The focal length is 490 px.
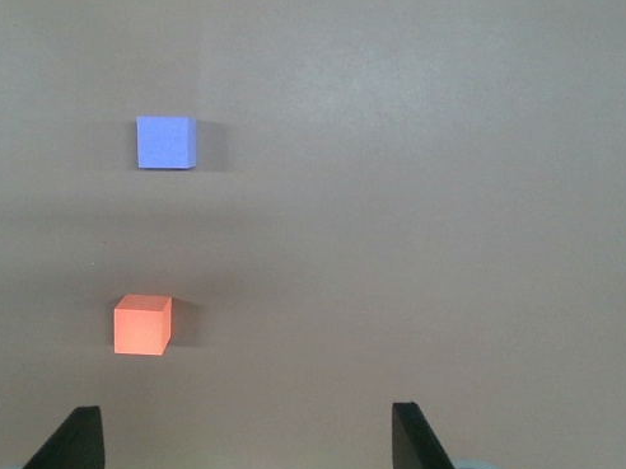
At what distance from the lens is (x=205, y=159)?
631 millimetres

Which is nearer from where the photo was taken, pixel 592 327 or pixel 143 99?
pixel 143 99

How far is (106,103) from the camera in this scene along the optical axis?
0.608 metres

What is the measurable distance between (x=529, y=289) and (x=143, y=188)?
54.1 cm

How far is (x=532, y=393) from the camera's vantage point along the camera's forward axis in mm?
729

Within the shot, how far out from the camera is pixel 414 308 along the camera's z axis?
691 mm

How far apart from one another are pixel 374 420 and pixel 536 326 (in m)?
0.264

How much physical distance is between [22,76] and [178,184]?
237 millimetres

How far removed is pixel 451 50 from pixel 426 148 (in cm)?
12.3

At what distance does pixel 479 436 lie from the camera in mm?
739

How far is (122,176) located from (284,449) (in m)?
0.456

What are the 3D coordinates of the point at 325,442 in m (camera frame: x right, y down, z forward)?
(0.017, 0.308, 0.727)

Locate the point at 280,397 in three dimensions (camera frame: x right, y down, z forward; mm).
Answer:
(-47, 235, 708)

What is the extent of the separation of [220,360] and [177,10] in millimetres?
465

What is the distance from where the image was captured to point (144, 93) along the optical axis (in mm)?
608

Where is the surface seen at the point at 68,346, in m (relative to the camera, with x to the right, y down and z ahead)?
(-0.347, 0.159, 0.672)

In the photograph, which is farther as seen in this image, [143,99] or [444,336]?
[444,336]

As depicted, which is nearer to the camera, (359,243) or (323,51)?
(323,51)

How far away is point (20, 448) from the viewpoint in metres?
0.701

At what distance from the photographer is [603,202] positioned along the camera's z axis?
26.57 inches

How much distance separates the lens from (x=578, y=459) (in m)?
0.757
